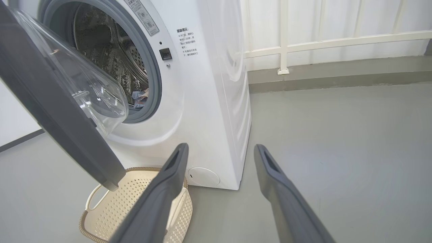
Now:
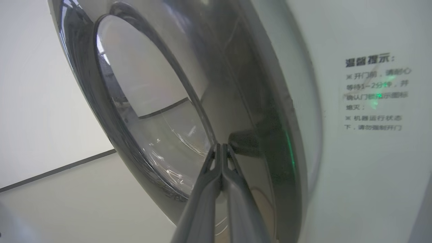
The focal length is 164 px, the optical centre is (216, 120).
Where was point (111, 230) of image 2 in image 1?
[59, 194]
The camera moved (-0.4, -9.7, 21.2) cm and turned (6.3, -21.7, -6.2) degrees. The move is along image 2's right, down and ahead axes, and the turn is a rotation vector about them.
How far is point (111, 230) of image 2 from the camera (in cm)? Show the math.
In image 1: (59, 194)
Lens distortion: too large to triangulate
Estimated depth ≈ 64.3 cm
